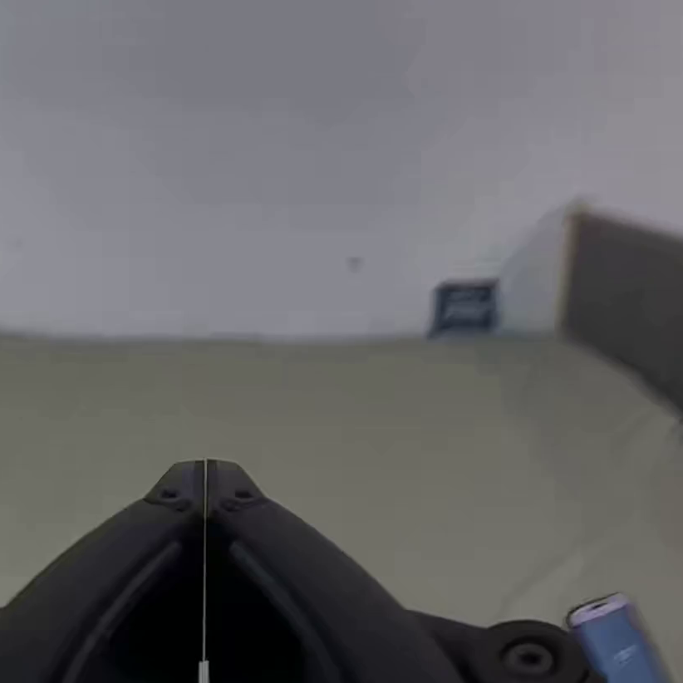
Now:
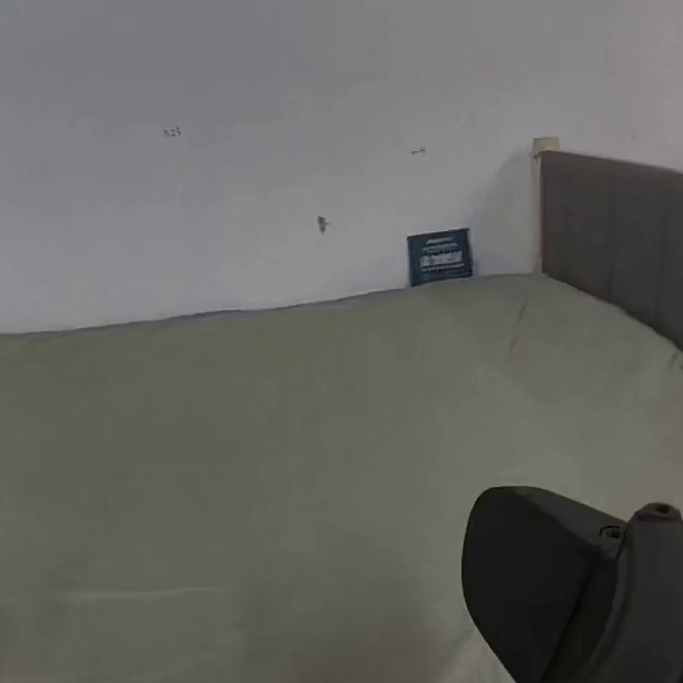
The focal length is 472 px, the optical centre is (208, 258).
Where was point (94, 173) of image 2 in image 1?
[140, 189]
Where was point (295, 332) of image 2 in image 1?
[317, 366]
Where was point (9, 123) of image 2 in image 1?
[63, 131]
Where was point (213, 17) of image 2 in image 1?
[270, 52]
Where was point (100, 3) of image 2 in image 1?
[163, 27]
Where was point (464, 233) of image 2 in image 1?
[492, 287]
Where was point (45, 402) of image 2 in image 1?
[67, 403]
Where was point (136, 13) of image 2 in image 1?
[197, 40]
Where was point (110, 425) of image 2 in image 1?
[129, 432]
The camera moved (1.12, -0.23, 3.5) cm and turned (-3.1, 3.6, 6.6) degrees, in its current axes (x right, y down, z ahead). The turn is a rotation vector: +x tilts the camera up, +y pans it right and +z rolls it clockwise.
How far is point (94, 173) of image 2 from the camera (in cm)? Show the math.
In image 1: (140, 189)
Lens distortion: small
With the camera's turn undone = (140, 189) rotated by (3.1, -3.6, -6.6) degrees = (100, 172)
Parallax in x = 100 - 94 = 6 px, too small to triangulate
Depth by eye: about 121.6 cm
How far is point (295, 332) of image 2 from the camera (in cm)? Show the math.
In image 1: (317, 366)
Lens distortion: small
With the camera's turn undone = (317, 366) rotated by (3.1, -3.6, -6.6) degrees = (295, 327)
Parallax in y = 327 - 332 = -5 px, too small to triangulate
Depth by eye: about 100.2 cm
